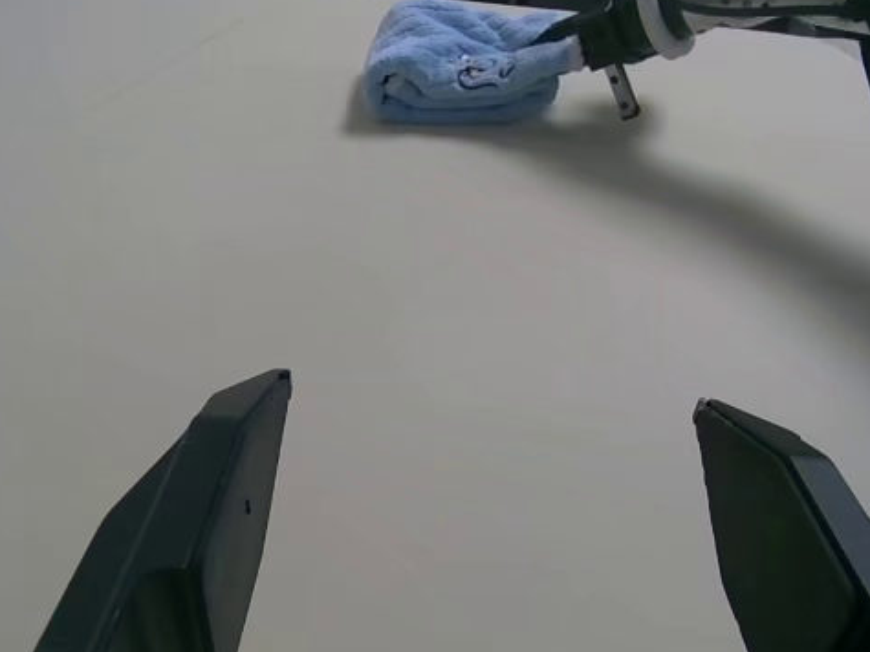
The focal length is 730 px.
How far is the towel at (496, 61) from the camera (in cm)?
51.5
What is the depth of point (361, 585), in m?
0.262
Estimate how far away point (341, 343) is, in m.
0.355
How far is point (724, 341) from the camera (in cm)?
35.2
